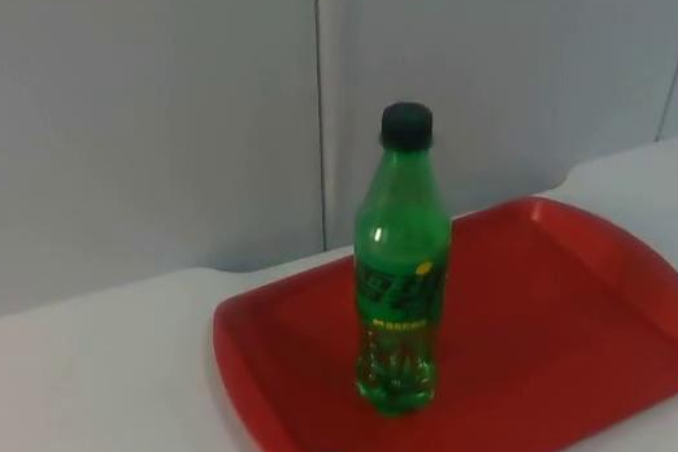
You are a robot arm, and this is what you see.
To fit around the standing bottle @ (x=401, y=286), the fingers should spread 5.8 cm.
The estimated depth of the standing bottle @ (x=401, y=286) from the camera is 49.7 cm.
